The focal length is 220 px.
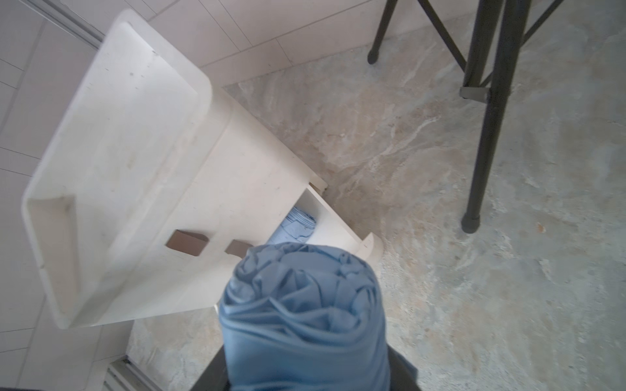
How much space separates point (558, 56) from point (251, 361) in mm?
447

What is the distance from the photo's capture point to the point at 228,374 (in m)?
0.065

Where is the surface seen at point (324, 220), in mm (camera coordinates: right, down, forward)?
(36, 24, 380)

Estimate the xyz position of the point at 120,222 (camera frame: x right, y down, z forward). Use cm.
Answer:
(-19.2, 1.5, 22.9)

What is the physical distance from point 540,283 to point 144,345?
2.526 ft

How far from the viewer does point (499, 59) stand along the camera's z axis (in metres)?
0.155

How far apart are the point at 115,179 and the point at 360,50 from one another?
1.438 feet

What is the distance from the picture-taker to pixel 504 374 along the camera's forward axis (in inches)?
9.37

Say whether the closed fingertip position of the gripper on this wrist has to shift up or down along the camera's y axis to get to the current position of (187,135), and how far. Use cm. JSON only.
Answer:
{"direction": "up", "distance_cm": 10.4}

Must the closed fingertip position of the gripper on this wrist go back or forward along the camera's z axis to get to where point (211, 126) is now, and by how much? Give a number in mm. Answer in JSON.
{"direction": "forward", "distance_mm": 85}

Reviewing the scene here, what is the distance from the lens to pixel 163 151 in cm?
21.3

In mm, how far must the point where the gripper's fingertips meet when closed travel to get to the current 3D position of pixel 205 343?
466

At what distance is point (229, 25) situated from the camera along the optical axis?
0.425 m

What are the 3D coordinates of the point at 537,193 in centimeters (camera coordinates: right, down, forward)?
(27.3, -1.4, 25.6)

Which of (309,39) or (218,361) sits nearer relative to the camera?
(218,361)

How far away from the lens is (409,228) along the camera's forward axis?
0.313 m

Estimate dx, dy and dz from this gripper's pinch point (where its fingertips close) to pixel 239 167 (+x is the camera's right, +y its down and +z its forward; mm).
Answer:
(-66, -87, 125)

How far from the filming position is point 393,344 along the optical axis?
294 mm

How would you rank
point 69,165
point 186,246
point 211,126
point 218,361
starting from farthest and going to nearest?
point 69,165
point 186,246
point 211,126
point 218,361

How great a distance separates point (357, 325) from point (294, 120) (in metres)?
0.443

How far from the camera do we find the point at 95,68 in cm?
25.1

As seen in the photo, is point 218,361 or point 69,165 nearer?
point 218,361

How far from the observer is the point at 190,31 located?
17.73 inches

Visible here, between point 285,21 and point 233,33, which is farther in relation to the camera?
point 233,33

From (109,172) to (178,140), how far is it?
0.152m

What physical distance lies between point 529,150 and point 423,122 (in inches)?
5.00

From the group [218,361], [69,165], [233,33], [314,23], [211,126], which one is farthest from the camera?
[233,33]
